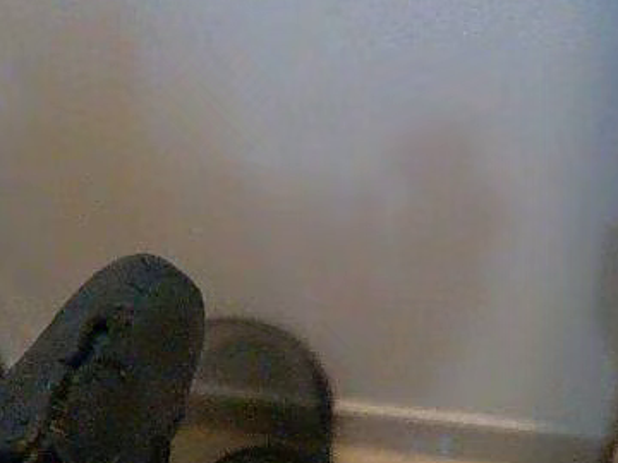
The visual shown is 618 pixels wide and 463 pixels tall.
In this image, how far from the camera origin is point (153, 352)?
0.274ft

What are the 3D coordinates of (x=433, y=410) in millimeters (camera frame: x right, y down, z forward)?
(153, 220, 841)

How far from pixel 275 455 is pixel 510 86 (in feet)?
1.786

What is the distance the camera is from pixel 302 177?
607 millimetres

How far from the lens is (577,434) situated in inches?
31.28

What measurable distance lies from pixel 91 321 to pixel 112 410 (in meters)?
0.011

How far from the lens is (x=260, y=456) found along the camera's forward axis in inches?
33.30

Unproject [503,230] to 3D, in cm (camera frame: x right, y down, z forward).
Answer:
(16.9, -0.1, 59.0)

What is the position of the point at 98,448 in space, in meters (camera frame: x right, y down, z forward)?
(-0.020, 0.021, 0.070)

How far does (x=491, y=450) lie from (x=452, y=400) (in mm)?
83

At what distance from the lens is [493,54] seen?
1.564 feet

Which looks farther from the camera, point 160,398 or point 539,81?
point 539,81

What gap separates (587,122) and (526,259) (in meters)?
0.157

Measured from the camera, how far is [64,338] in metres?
0.077

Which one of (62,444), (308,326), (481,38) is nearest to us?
(62,444)

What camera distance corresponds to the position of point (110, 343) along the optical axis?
0.252 feet

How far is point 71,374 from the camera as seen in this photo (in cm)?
7.2

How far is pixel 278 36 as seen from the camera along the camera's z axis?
1.686ft

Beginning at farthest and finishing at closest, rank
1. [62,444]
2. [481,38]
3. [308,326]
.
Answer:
[308,326] → [481,38] → [62,444]

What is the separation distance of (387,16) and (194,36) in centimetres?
14.9

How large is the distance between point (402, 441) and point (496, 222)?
0.387 metres

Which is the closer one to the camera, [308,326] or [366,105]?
[366,105]

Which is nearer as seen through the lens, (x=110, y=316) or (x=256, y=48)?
(x=110, y=316)
